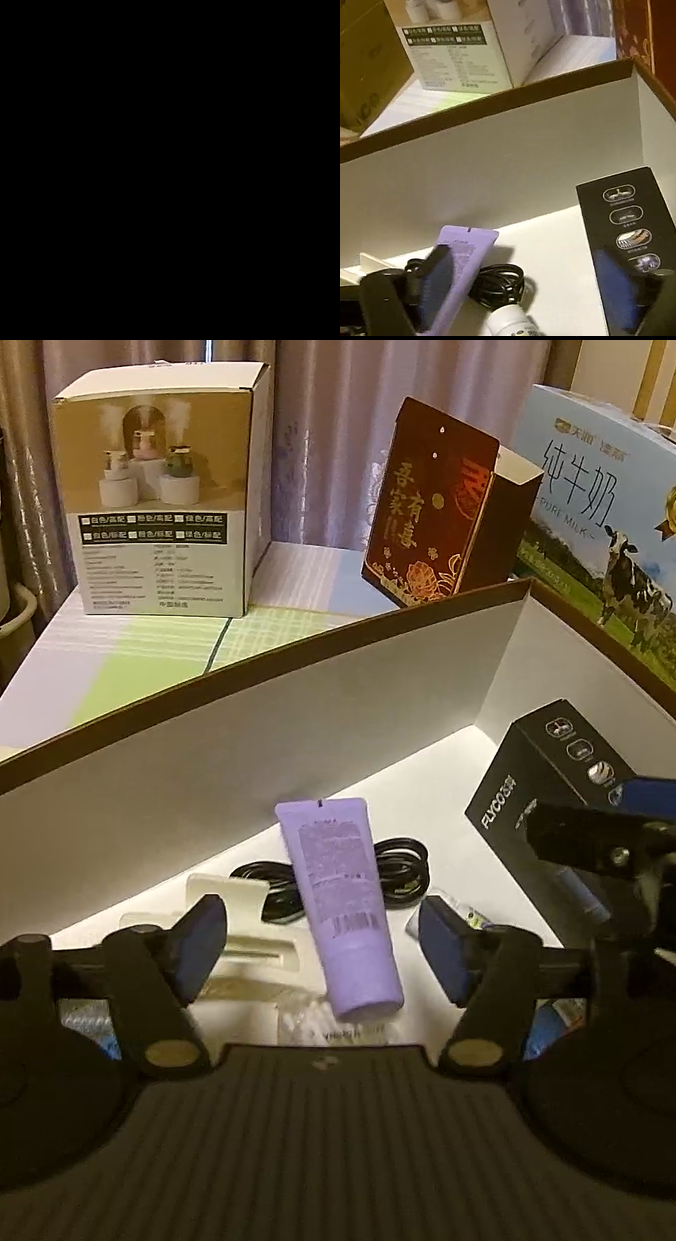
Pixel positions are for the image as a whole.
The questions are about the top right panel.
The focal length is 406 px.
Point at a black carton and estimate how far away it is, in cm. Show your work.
Pixel: (635, 237)
Endpoints: (589, 242), (672, 219)
Span in the image = sqrt((672 - 589)^2 + (242 - 219)^2) = 86 px
Physical span ≈ 4.3 cm
Depth = focal length * physical span / span in the image = 406 * 4.3 / 86 = 20.3 cm
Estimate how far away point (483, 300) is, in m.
0.26
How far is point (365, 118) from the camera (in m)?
1.08
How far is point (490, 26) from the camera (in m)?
0.38
